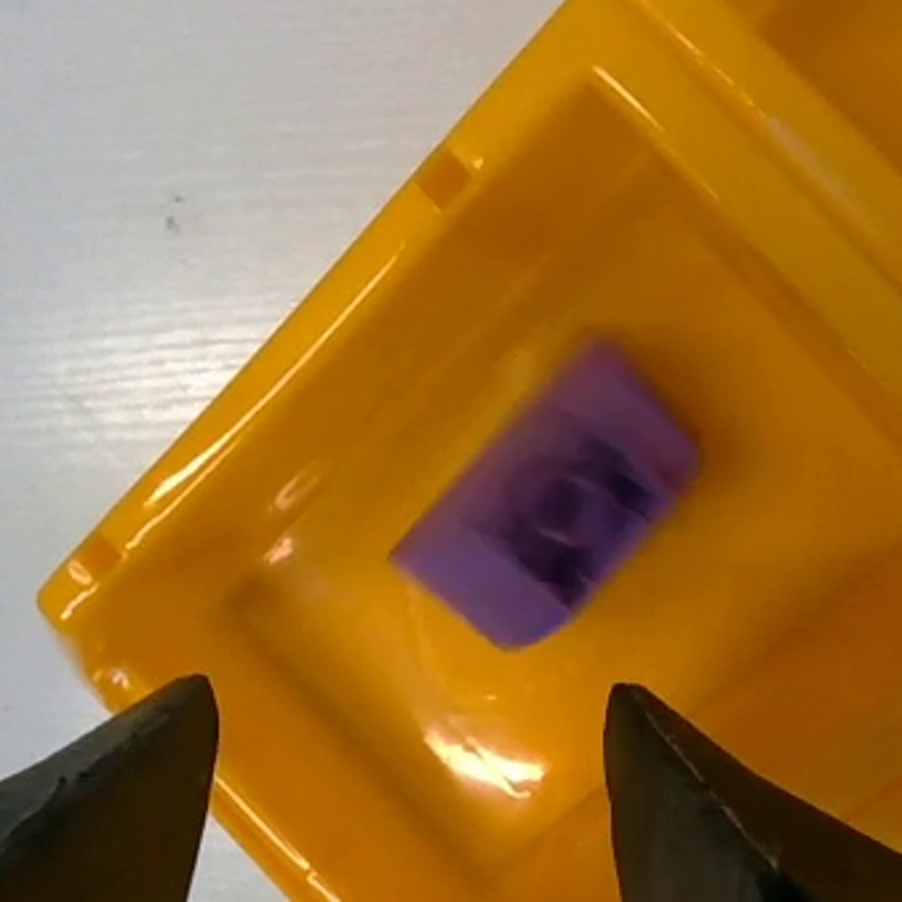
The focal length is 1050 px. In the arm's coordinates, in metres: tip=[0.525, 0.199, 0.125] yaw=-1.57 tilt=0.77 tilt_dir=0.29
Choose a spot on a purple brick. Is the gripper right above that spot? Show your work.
Purple brick: at (543, 516)
Spot straight below the gripper: (501, 627)
Error right in the image ≈ 0.006 m
Error up in the image ≈ 0.021 m
Image right, in the arm's axes = (cos(yaw), sin(yaw)) = (cos(-1.57), sin(-1.57)) = (0.001, -1.000)
Image up, in the arm's axes = (-sin(yaw), cos(yaw)) = (1.000, 0.001)
Move = error right × image right + error up × image up = 0.006 × (0.001, -1.000) + 0.021 × (1.000, 0.001) = (0.021, -0.006) m
Target = tip + move = (0.525, 0.199) + (0.021, -0.006) = (0.546, 0.193) m
Length of the move = √(0.021² + (-0.006)²) = 0.022 m
Lined up (within 0.02 m)? 0.022 ≥ 0.02, so no
